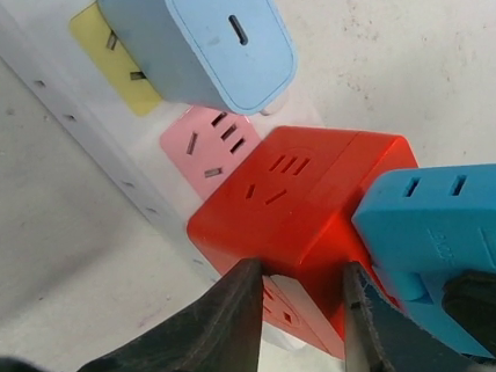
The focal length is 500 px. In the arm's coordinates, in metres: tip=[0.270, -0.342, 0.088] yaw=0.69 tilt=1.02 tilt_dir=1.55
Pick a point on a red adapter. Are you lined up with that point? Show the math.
Red adapter: at (275, 217)
Spot straight below the gripper: (301, 269)
Gap right in the image ≈ -0.001 m
Gap up in the image ≈ 0.015 m
Image right, in the arm's axes = (cos(yaw), sin(yaw)) = (cos(0.69), sin(0.69)) = (0.771, 0.637)
Image up, in the arm's axes = (-sin(yaw), cos(yaw)) = (-0.637, 0.771)
Move = gap right · image right + gap up · image up = -0.001 · (0.771, 0.637) + 0.015 · (-0.637, 0.771) = (-0.010, 0.011) m
New position = tip + move = (0.270, -0.342) + (-0.010, 0.011) = (0.260, -0.331) m
Length of the move = √((-0.010)² + 0.011²) = 0.015 m
Lined up (within 0.02 m)? 0.015 < 0.02, so yes
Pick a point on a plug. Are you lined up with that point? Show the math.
Plug: at (186, 2)
Spot straight below the gripper: (301, 269)
Gap right in the image ≈ -0.032 m
Gap up in the image ≈ 0.072 m
Image right, in the arm's axes = (cos(yaw), sin(yaw)) = (cos(0.69), sin(0.69)) = (0.771, 0.637)
Image up, in the arm's axes = (-sin(yaw), cos(yaw)) = (-0.637, 0.771)
Move = gap right · image right + gap up · image up = -0.032 · (0.771, 0.637) + 0.072 · (-0.637, 0.771) = (-0.071, 0.035) m
New position = tip + move = (0.270, -0.342) + (-0.071, 0.035) = (0.199, -0.307) m
Length of the move = √((-0.071)² + 0.035²) = 0.079 m
Lined up (within 0.02 m)? 0.079 ≥ 0.02, so no
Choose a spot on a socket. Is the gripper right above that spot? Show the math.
Socket: at (94, 35)
Spot straight below the gripper: (301, 269)
Gap right in the image ≈ -0.036 m
Gap up in the image ≈ 0.068 m
Image right, in the arm's axes = (cos(yaw), sin(yaw)) = (cos(0.69), sin(0.69)) = (0.771, 0.637)
Image up, in the arm's axes = (-sin(yaw), cos(yaw)) = (-0.637, 0.771)
Move = gap right · image right + gap up · image up = -0.036 · (0.771, 0.637) + 0.068 · (-0.637, 0.771) = (-0.071, 0.029) m
New position = tip + move = (0.270, -0.342) + (-0.071, 0.029) = (0.199, -0.313) m
Length of the move = √((-0.071)² + 0.029²) = 0.077 m
Lined up (within 0.02 m)? 0.077 ≥ 0.02, so no
